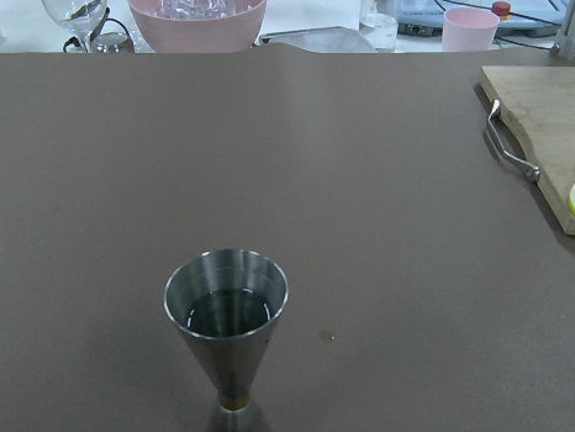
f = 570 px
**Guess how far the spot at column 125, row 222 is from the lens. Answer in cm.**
From the lens, the spot at column 125, row 222 is about 42.2 cm away.

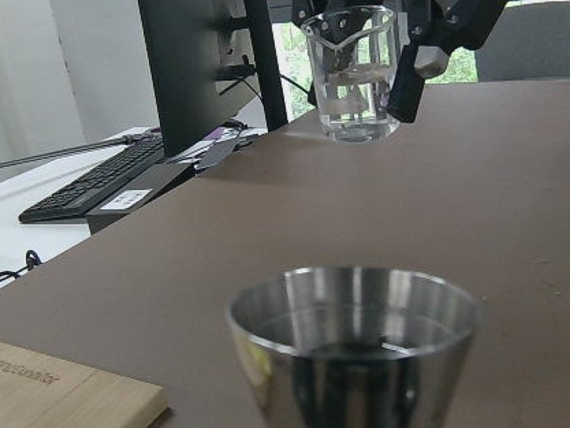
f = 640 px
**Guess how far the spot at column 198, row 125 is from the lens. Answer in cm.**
From the lens, the spot at column 198, row 125 is about 101.7 cm away.

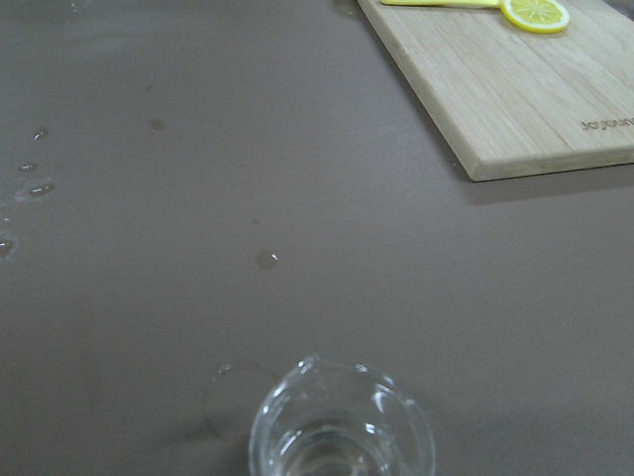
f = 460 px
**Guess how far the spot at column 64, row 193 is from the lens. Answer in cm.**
From the lens, the spot at column 64, row 193 is about 27.3 cm away.

